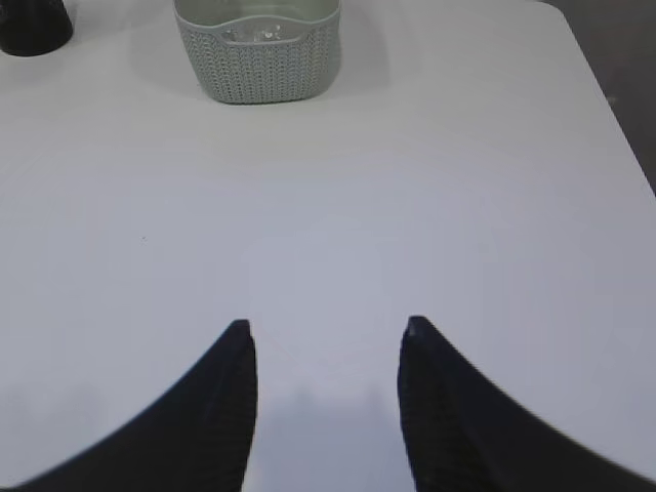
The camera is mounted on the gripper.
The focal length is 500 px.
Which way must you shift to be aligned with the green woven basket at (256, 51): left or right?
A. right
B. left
B.
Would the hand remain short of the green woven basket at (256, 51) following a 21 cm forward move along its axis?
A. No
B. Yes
B.
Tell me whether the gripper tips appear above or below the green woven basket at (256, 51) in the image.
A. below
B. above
A.
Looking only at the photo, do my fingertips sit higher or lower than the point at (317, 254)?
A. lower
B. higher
A.
